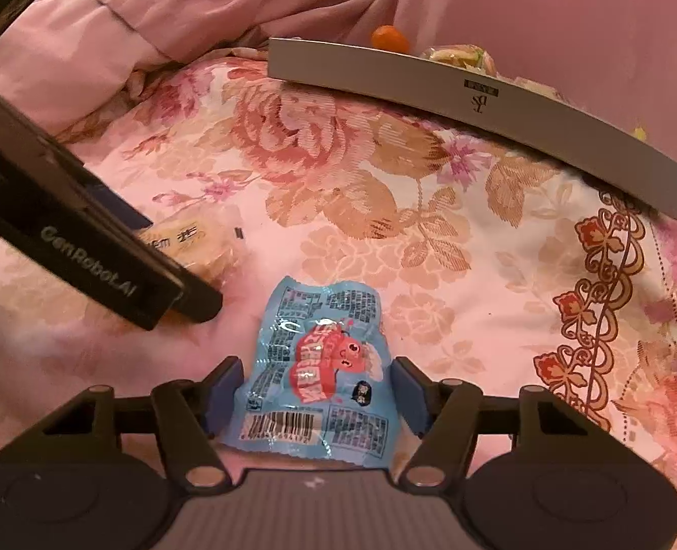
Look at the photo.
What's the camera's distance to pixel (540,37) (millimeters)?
Somewhere near 359mm.
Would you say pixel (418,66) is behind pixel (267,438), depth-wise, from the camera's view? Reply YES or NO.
YES
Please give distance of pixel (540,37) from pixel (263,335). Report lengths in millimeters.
approx 492mm
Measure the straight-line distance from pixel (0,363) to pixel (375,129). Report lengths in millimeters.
That's roughly 274mm.
